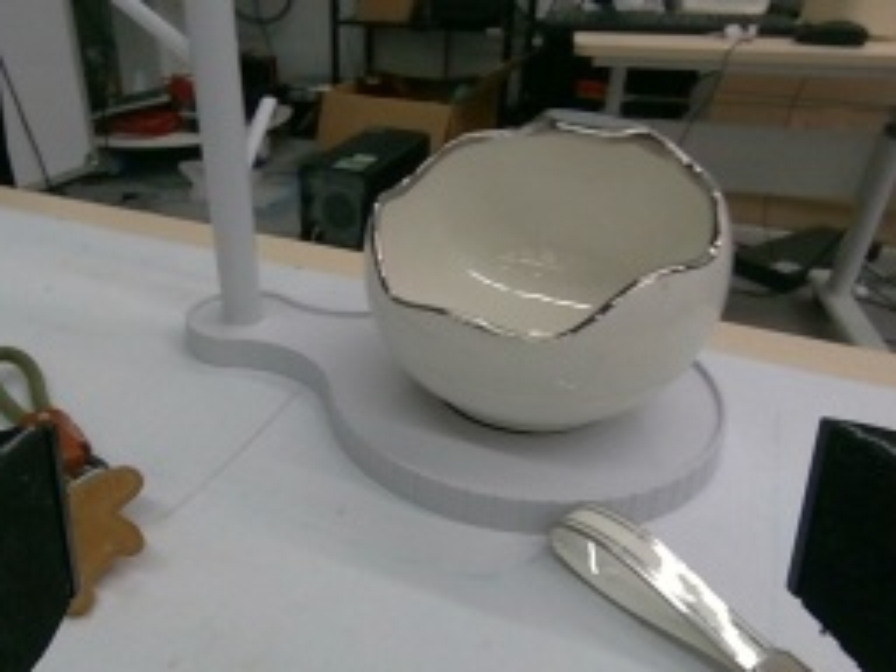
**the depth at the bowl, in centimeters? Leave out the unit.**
34.0

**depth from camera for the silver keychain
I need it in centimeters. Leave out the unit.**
23.8

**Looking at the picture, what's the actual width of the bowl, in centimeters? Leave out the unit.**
12.4

